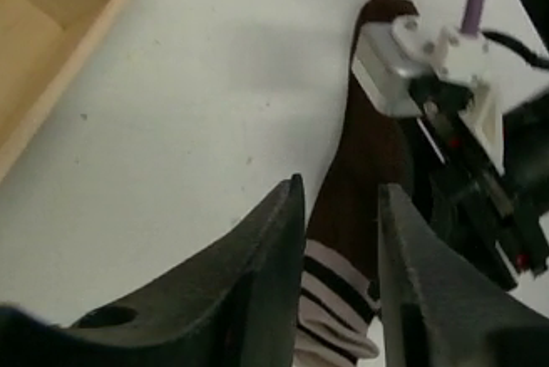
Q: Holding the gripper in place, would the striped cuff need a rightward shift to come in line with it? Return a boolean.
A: true
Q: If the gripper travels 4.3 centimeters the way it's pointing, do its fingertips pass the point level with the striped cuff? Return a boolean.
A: false
